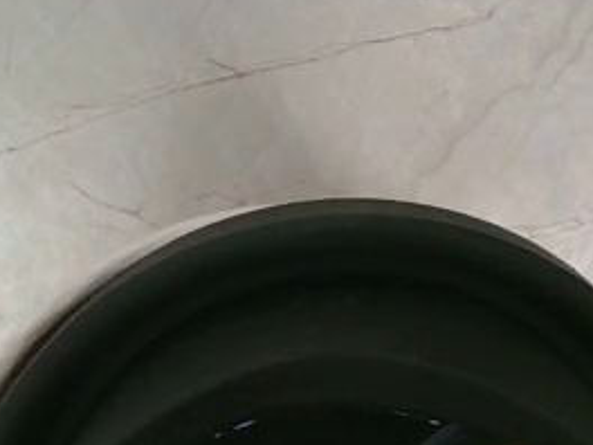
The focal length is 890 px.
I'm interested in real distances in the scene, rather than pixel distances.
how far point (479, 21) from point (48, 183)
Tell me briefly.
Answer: It comes to 10.6 centimetres.
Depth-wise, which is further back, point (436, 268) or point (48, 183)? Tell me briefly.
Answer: Farther: point (48, 183)
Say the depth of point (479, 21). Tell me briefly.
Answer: 20.7 centimetres.
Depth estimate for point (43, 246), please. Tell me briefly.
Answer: Looks like 20.5 centimetres.
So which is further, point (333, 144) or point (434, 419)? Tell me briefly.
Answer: Point (333, 144), by depth.
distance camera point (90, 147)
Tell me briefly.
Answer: Point (90, 147) sits about 20.3 centimetres away.
